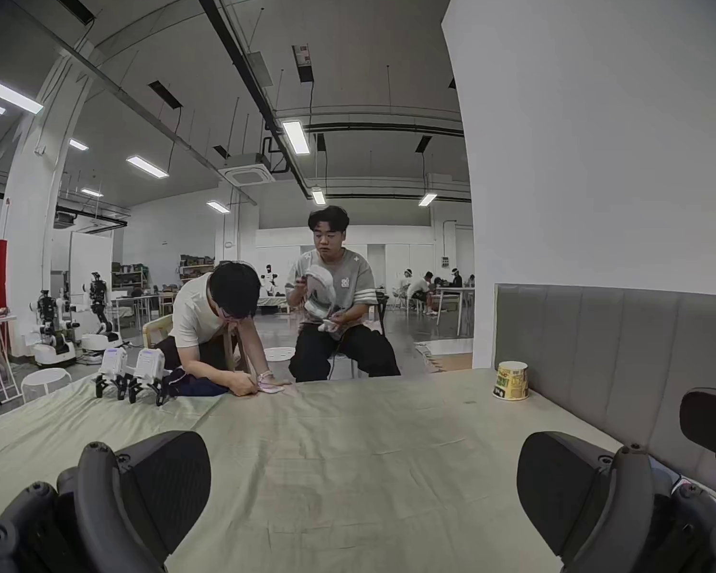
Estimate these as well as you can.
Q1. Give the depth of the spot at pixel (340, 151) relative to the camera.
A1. The camera is separated from the spot at pixel (340, 151) by 7.5 m.

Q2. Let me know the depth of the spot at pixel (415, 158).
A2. From where the picture was taken, the spot at pixel (415, 158) is about 7.8 m away.

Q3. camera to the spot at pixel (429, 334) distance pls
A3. The spot at pixel (429, 334) has a depth from the camera of 4.5 m.

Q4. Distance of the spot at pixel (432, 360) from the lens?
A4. The spot at pixel (432, 360) lies at roughly 2.7 m from the camera.

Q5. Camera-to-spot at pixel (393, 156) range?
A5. From where the picture was taken, the spot at pixel (393, 156) is about 7.8 m away.

